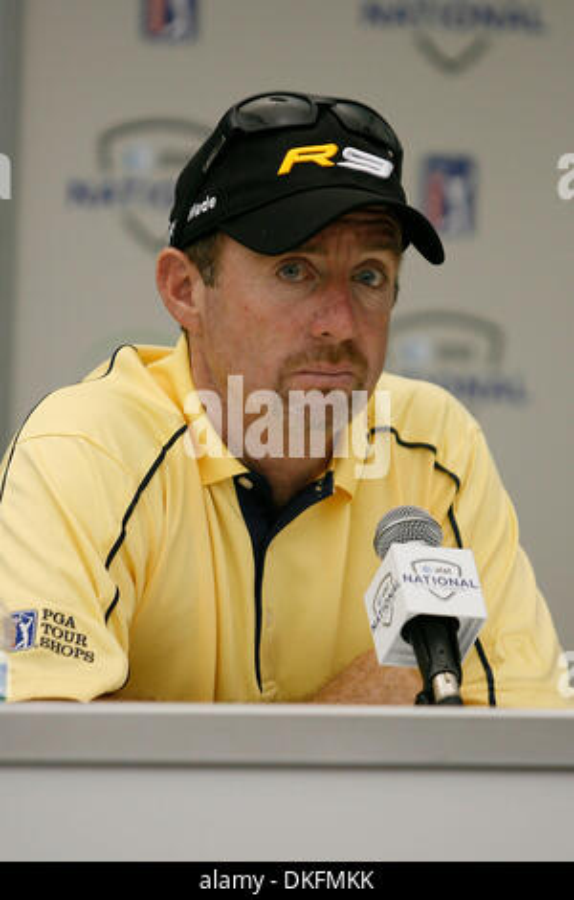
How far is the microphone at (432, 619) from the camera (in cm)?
393.4
